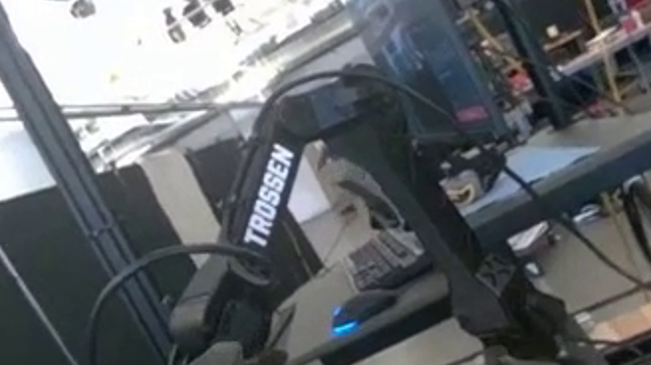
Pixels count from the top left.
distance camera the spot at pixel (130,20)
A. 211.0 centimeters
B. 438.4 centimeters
B.
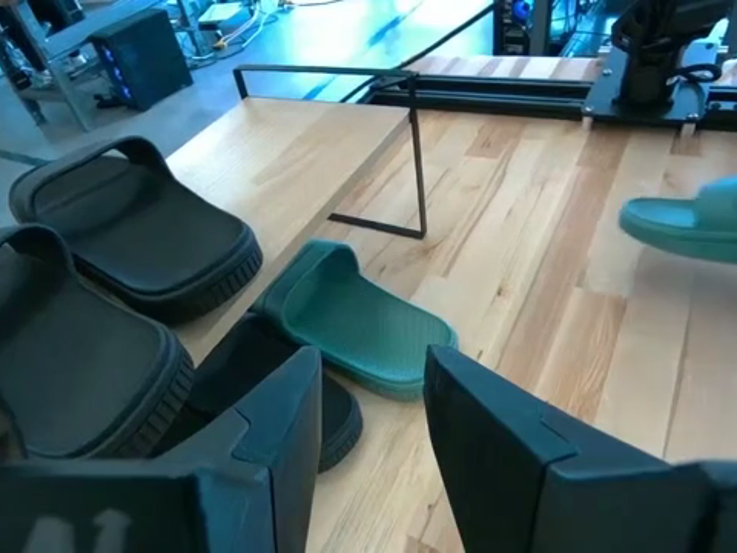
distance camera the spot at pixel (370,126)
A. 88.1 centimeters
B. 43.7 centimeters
B.
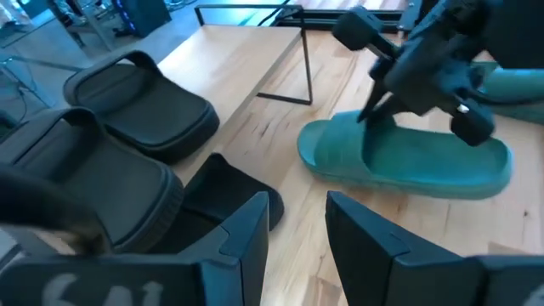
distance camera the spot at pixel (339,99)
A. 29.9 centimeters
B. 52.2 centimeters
B.
